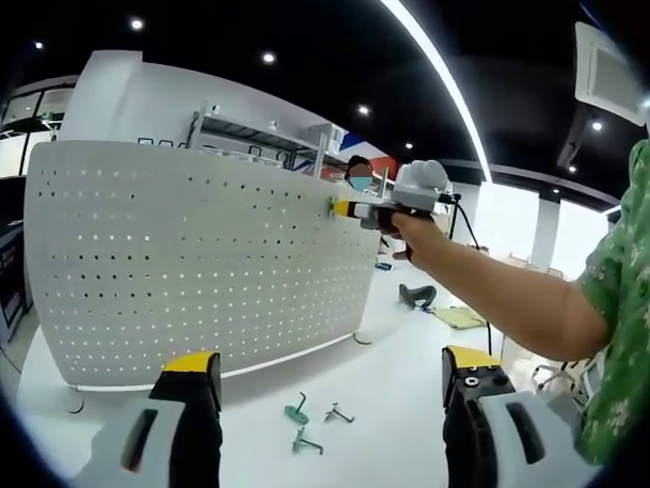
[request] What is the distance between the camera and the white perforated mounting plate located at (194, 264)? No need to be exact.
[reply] Approximately 27 centimeters
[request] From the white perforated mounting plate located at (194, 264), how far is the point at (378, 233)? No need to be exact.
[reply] Approximately 42 centimeters
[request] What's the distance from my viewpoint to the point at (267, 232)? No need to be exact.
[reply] Approximately 34 centimeters
